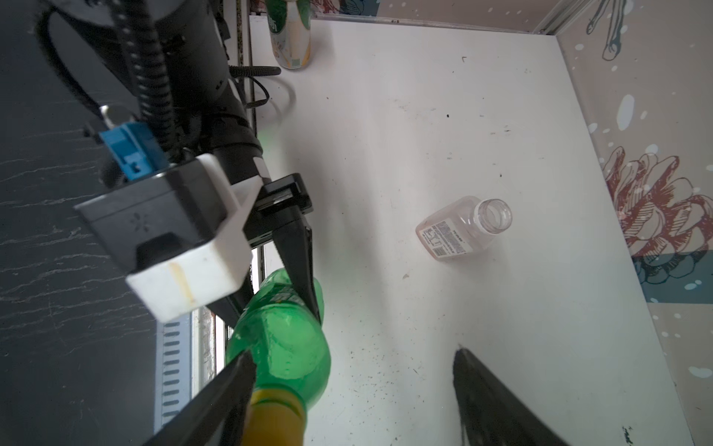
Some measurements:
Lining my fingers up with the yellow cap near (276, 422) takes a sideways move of 30 mm to the left.
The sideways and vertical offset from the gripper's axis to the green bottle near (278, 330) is 42 mm to the left and 22 mm down.
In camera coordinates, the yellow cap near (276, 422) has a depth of 93 mm.
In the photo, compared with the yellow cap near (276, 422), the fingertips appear higher.
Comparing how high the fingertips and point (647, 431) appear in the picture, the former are higher.
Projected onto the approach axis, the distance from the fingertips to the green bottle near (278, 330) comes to 33 mm.
